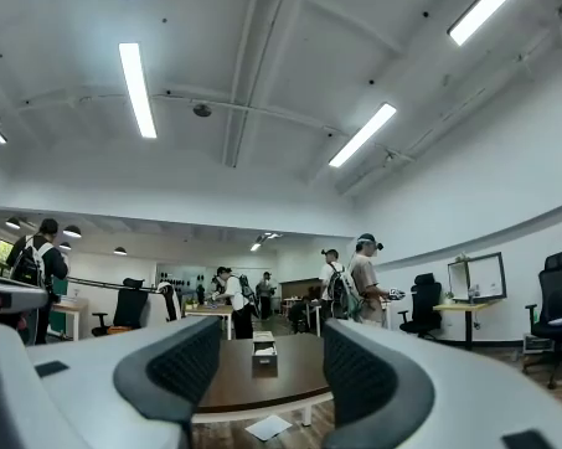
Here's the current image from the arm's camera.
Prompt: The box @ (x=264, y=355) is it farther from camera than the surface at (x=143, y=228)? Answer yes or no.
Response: No

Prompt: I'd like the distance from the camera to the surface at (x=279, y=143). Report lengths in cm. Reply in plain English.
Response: The estimated depth of the surface at (x=279, y=143) from the camera is 311.9 centimetres.

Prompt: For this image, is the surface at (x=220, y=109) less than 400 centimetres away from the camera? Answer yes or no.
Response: Yes

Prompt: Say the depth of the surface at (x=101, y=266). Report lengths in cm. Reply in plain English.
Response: The surface at (x=101, y=266) sits 454.4 centimetres from the camera.

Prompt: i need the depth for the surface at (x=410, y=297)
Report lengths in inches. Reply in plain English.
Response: Along the camera's viewing axis, the surface at (x=410, y=297) is 111.2 inches out.

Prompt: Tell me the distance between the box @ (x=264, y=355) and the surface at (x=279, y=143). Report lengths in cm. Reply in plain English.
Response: Measured point to point, the box @ (x=264, y=355) and the surface at (x=279, y=143) are 312.6 centimetres apart.

